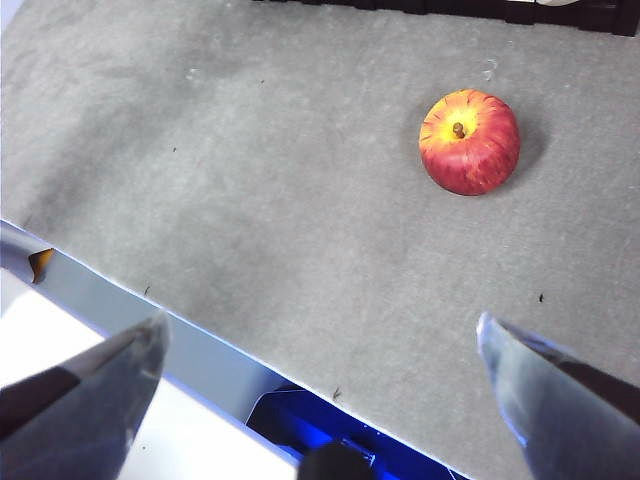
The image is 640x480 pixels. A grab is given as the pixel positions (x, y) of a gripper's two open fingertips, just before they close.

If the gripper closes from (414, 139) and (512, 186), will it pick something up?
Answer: Yes

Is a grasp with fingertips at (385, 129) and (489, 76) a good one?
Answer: No

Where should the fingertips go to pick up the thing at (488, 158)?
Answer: [[409, 161], [533, 136]]

